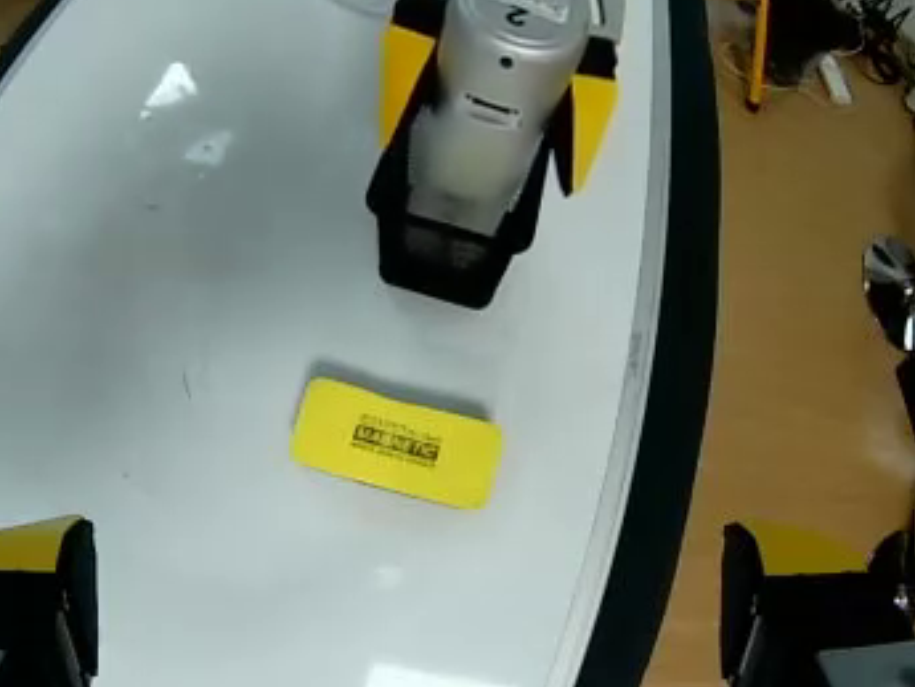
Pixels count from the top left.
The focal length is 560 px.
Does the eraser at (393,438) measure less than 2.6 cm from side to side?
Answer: No.
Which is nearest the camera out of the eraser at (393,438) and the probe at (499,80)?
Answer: probe
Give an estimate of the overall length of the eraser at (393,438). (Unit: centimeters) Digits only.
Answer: 11.0
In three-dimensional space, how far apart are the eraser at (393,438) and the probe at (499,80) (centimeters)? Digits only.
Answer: 19.0
